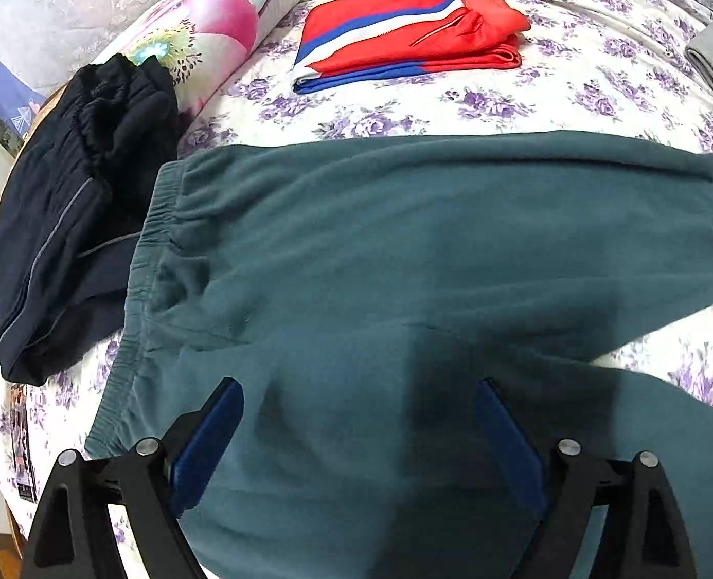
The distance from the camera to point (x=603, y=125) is 16.1 centimeters.
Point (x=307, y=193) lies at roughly 16.5 centimeters from the camera.
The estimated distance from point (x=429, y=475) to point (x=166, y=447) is 9.5 centimeters.
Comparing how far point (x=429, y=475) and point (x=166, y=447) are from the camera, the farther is point (x=429, y=475).
